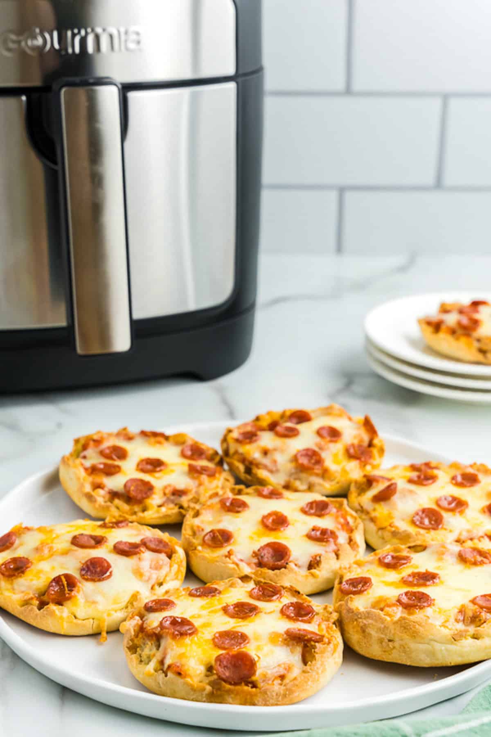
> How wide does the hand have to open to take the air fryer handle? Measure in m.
0.034 meters
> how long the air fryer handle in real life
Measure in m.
0.152 meters
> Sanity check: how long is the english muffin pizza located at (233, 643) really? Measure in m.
0.097 meters
